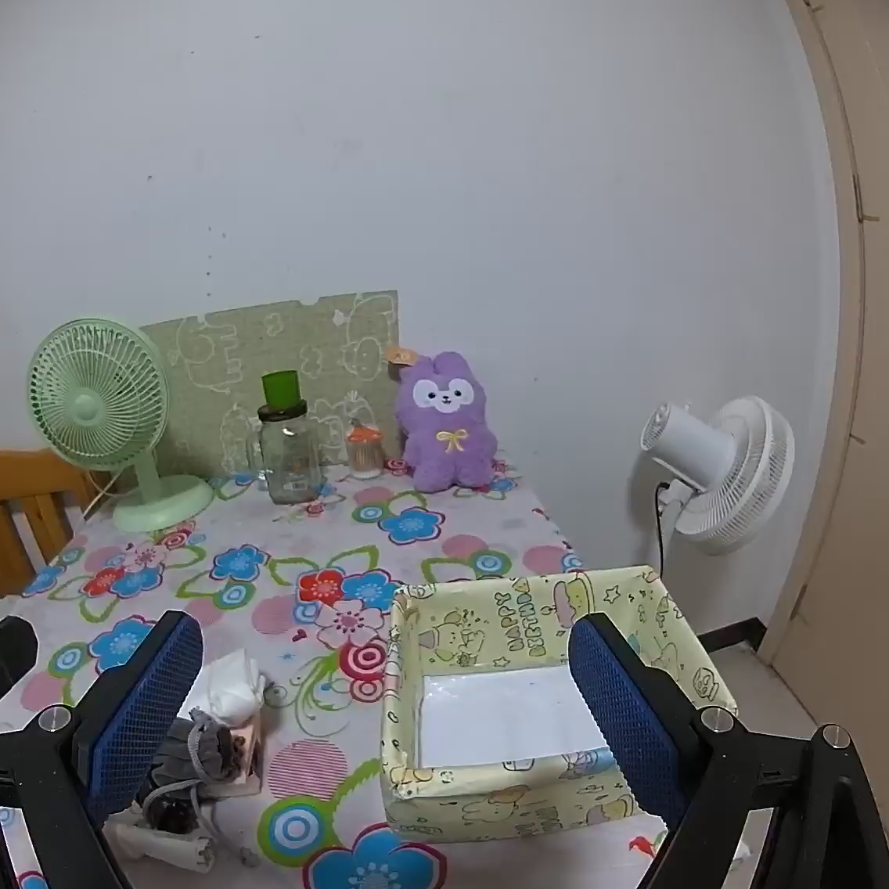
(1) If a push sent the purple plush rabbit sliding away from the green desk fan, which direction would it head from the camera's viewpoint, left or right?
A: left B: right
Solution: B
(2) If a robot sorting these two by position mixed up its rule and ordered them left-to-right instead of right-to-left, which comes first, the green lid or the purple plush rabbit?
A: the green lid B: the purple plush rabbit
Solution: A
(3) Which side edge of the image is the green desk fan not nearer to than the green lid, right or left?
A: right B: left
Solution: A
